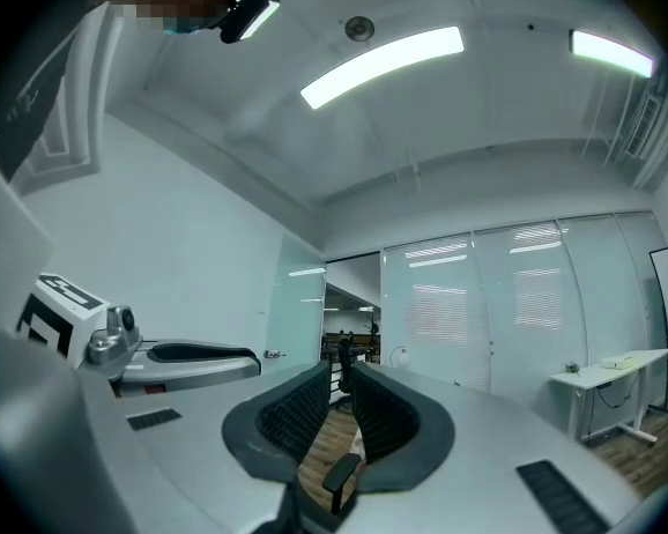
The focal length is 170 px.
How far back from the lens is the spot at (459, 341)? No need to be exact. Spell it out.
One hundred thirty-two centimetres
Check if the spot at (336, 222) is closer to camera than the spot at (454, 212). Reply YES or NO.
NO
Would you say the spot at (305, 331) or the spot at (481, 237) is farther from the camera?
The spot at (305, 331)
Guess how far the spot at (309, 282) is from the lens. No need to be exact. Spell it out.
Two hundred twenty-four centimetres
